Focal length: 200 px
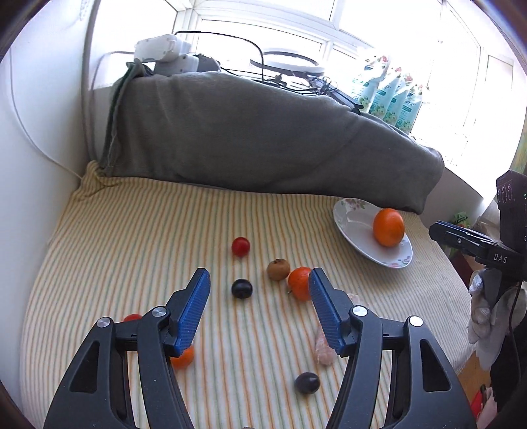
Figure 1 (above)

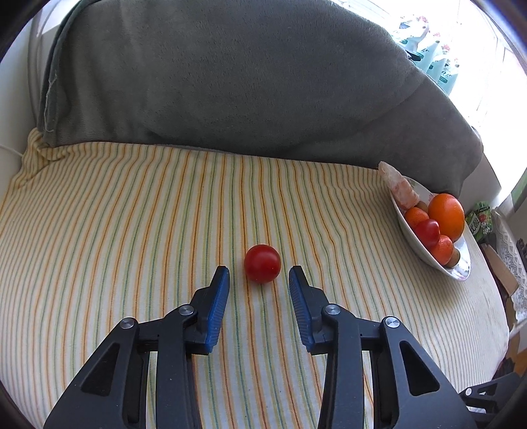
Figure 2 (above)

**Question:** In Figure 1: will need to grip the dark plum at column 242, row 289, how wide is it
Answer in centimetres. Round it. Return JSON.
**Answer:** {"answer_cm": 2}

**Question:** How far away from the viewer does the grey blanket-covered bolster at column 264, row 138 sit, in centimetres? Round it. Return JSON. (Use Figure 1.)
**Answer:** {"answer_cm": 30}

